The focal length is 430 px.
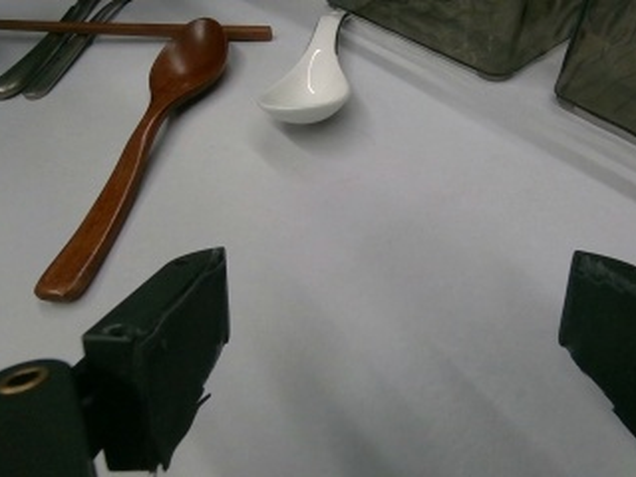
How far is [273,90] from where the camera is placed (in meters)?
0.211

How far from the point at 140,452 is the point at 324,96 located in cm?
17.2

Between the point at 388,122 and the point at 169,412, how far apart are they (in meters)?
0.169

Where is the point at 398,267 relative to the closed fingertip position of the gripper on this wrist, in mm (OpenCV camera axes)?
(11, 4, 41)

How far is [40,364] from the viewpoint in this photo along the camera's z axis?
0.211ft

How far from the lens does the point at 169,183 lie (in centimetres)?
19.9

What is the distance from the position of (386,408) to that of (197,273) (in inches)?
2.82

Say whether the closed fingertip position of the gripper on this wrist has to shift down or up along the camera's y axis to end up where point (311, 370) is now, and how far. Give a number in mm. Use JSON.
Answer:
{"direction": "down", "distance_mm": 34}

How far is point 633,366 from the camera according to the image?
6.8 cm

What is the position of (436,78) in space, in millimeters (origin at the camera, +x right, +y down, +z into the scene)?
(62, -84, 222)

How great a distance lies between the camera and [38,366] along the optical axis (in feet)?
0.210

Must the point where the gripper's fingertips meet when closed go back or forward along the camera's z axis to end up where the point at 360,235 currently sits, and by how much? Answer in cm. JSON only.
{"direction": "forward", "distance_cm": 5.2}

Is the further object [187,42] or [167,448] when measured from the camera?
[187,42]

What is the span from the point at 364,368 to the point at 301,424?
0.024 m

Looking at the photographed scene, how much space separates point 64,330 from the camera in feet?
0.515

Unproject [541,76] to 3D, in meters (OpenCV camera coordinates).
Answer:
(0.114, -0.083, 0.211)

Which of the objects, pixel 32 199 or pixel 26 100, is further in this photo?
pixel 26 100

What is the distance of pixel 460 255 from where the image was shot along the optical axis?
151 millimetres

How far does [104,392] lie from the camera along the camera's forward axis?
0.064 metres

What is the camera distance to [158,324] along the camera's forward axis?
0.217 feet

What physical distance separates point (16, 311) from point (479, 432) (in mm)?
164

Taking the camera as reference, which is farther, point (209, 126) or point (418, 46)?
point (418, 46)

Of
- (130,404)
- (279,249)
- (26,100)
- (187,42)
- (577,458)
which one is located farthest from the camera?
(26,100)

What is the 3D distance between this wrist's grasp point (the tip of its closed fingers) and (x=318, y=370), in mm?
44

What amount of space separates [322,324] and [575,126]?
0.144m

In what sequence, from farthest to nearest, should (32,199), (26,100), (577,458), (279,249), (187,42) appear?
(26,100)
(187,42)
(32,199)
(279,249)
(577,458)

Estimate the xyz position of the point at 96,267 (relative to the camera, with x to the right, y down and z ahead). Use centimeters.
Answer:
(-8.4, 1.1, 17.1)
